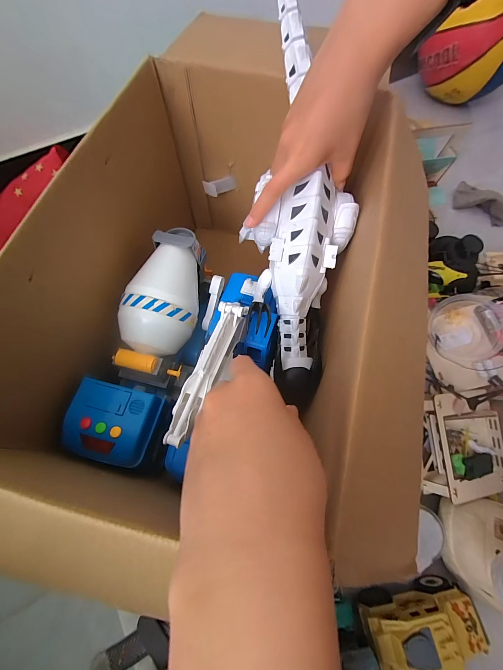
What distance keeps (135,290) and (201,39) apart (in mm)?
307

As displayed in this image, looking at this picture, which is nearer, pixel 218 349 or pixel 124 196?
pixel 218 349

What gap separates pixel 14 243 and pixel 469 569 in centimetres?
53.0

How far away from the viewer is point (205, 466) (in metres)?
0.112

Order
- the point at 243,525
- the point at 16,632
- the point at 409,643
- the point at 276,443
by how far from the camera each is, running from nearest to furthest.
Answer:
1. the point at 243,525
2. the point at 276,443
3. the point at 409,643
4. the point at 16,632

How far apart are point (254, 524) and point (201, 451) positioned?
0.047 m

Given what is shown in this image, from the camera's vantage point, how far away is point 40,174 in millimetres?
485

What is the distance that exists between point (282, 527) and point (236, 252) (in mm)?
499

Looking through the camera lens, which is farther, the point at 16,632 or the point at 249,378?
the point at 16,632

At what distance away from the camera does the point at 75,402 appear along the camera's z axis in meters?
0.290

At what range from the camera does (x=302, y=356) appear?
0.317 metres

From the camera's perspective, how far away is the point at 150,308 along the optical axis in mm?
311

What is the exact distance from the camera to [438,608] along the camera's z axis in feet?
0.909

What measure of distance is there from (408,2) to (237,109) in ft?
0.680

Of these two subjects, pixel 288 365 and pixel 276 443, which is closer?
pixel 276 443

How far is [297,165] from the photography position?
262mm

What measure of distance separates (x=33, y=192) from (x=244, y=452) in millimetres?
591

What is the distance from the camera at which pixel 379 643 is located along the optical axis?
0.879 feet

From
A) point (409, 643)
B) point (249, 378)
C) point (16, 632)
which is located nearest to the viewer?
point (249, 378)

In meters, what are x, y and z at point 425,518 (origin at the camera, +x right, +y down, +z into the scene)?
(0.197, 0.210, 0.321)

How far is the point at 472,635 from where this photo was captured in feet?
0.897

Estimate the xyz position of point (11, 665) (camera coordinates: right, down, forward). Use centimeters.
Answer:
(-27.0, 37.2, 30.8)

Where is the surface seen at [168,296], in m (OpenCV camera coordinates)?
(-0.092, -0.041, 0.320)
